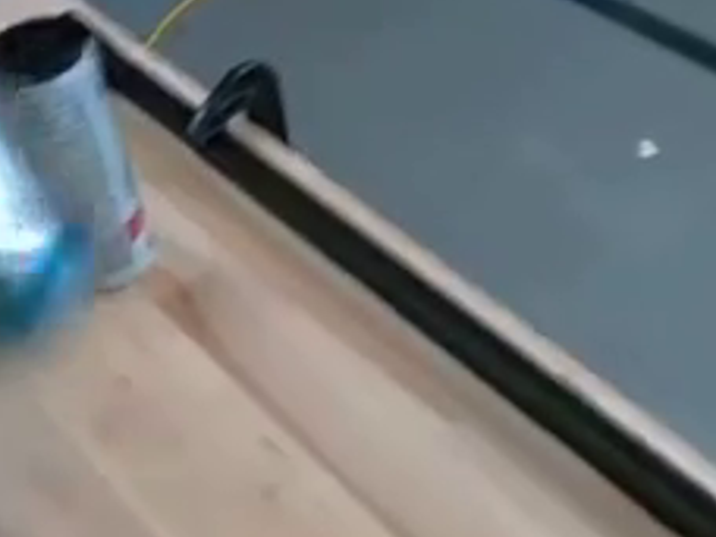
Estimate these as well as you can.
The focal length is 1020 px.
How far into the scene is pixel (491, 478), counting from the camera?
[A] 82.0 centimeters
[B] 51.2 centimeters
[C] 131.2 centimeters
B
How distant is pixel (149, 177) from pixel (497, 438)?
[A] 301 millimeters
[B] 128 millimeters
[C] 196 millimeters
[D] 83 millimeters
A
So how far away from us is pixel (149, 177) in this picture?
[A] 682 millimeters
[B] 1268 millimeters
A
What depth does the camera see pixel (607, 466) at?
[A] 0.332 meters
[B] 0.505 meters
B
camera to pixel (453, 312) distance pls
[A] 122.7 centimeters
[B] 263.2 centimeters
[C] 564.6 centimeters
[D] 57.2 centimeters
D
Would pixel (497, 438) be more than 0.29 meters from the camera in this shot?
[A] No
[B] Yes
B
